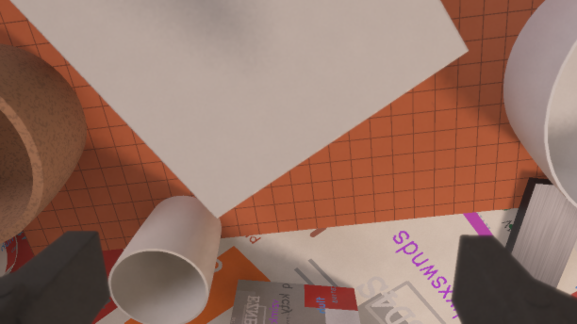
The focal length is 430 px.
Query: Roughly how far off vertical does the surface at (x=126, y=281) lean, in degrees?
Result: 2 degrees.
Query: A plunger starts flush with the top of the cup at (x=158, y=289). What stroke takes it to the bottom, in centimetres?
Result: 4.7 centimeters.
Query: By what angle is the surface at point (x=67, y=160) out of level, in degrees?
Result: 85 degrees.
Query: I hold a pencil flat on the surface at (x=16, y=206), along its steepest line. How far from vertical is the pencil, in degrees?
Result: 6 degrees.
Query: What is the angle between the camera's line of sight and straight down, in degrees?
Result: 24 degrees.
